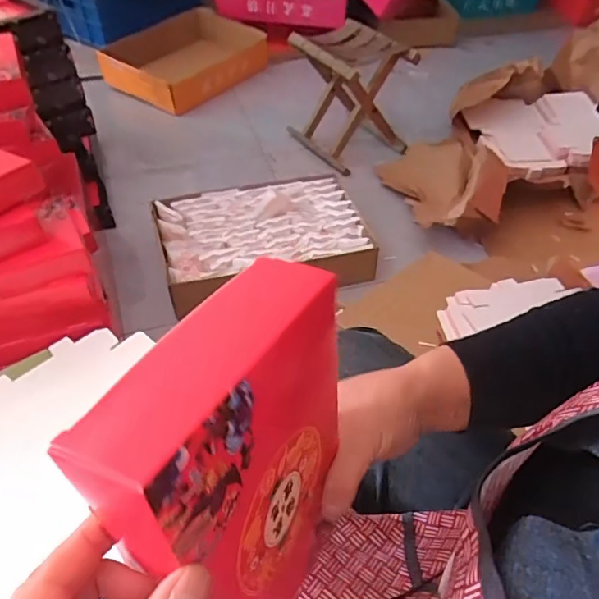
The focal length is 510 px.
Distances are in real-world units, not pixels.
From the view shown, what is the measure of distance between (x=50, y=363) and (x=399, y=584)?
59.8 cm

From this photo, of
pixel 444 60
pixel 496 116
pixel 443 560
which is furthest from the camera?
pixel 444 60

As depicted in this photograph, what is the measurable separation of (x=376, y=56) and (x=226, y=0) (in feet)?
2.824

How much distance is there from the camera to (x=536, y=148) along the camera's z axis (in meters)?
1.599

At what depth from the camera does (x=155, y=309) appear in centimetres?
131.3

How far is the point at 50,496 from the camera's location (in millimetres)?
607

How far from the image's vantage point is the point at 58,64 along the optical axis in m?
1.252

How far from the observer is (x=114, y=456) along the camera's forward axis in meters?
0.148

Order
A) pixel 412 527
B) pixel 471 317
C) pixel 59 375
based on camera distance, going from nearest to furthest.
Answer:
1. pixel 412 527
2. pixel 59 375
3. pixel 471 317

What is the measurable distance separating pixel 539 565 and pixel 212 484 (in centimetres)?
11.6

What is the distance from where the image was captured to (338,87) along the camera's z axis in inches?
65.70

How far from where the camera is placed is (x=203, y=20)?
2071 mm

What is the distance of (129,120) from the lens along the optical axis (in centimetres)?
192.8

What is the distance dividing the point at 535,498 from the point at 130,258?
4.197 feet

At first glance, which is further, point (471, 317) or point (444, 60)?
point (444, 60)

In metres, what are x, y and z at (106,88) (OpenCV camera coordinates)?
(-0.641, -0.655, 1.904)

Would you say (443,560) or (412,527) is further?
(412,527)

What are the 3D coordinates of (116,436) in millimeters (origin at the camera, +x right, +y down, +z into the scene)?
(-58, 46, 156)

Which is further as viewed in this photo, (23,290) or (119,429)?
(23,290)

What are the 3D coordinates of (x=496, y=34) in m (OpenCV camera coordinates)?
(0.836, -1.047, 2.425)

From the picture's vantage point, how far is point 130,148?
198.6 cm

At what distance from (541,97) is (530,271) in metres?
0.815

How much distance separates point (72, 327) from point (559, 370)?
724 millimetres
